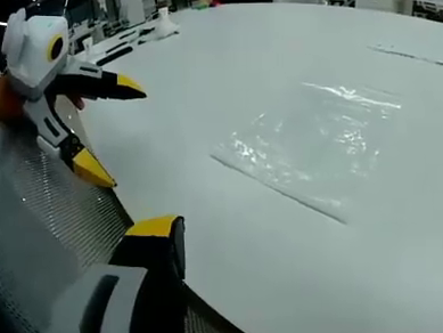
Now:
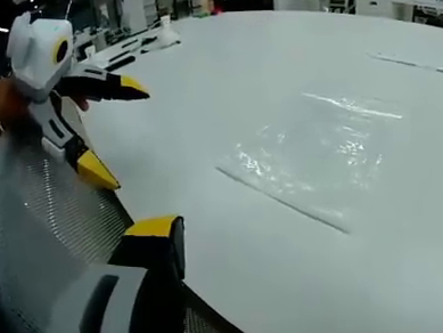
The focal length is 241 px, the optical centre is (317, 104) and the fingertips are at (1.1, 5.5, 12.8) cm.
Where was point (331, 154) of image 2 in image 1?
[330, 143]
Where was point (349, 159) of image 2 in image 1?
[347, 148]
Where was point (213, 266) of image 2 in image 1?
[210, 262]
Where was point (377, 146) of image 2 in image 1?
[376, 136]
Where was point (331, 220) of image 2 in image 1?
[329, 210]
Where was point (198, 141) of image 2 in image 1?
[194, 131]
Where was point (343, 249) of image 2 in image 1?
[340, 240]
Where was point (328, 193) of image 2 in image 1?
[326, 183]
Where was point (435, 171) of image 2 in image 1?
[434, 163]
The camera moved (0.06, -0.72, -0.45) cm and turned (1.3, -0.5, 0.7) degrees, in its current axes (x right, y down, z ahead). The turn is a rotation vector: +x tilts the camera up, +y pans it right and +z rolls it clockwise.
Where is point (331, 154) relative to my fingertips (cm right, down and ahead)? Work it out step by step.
In image 1: (330, 143)
Lens distortion: small
Without the rotation = (330, 143) rotated by (-1.3, 0.5, -0.7) degrees = (333, 148)
Disparity in y = 148 - 154 = -6 px, too small to triangulate
Depth by eye: about 28.2 cm
Right of the camera = (x - centre x) * depth / focal length = (331 - 317) * 28.2 / 241 = 1.6 cm
Down from the camera = (y - centre y) * depth / focal length = (154 - 104) * 28.2 / 241 = 5.9 cm
Offset = (right, down, depth) - fingertips = (1.6, 5.9, 28.2) - (1.1, 5.5, 12.8) = (0.5, 0.4, 15.4) cm
Between the fingers? no
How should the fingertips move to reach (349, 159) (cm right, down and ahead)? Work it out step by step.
In image 1: (347, 148)
Lens distortion: small
Without the rotation = (347, 148) rotated by (-1.3, 0.5, -0.7) degrees = (350, 153)
Disparity in y = 153 - 159 = -6 px, too small to triangulate
Depth by eye: about 27.5 cm
Right of the camera = (x - centre x) * depth / focal length = (349 - 317) * 27.5 / 241 = 3.7 cm
Down from the camera = (y - centre y) * depth / focal length = (159 - 104) * 27.5 / 241 = 6.3 cm
Offset = (right, down, depth) - fingertips = (3.7, 6.3, 27.5) - (1.1, 5.5, 12.8) = (2.6, 0.8, 14.7) cm
Between the fingers? no
